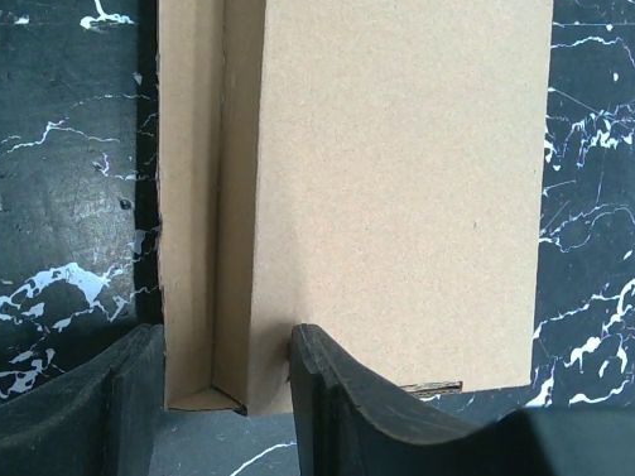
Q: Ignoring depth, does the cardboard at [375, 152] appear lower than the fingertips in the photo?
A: no
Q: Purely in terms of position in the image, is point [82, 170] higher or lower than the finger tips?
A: higher
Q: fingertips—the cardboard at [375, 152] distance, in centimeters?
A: 7.5 centimeters
